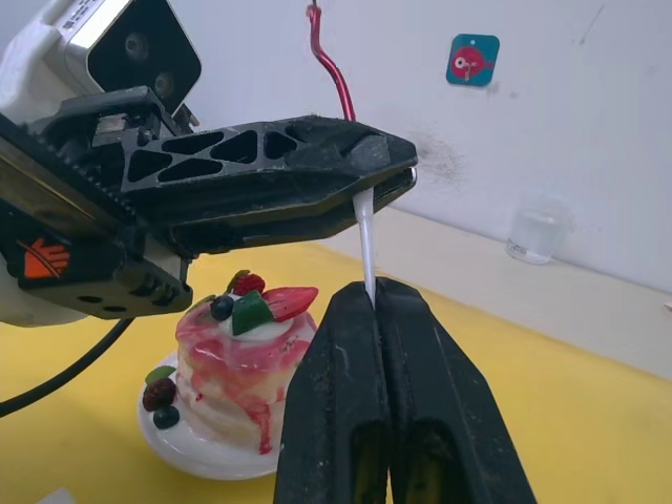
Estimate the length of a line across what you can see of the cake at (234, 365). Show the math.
True size ~ 9.2 cm
Edges: (213, 438), (261, 279)
Size in pixels = sqrt((261 - 213)**2 + (438 - 279)**2) = 166 px
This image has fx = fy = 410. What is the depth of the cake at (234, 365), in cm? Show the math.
Distance from the camera = focal length * true size / size in pixels = 410 * 9.2 / 166 = 22.7 cm
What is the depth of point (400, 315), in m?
0.077
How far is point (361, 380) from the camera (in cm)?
6.1
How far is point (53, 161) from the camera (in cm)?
8.2
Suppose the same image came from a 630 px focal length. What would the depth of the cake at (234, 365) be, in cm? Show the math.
Distance from the camera = focal length * true size / size in pixels = 630 * 9.2 / 166 = 34.9 cm
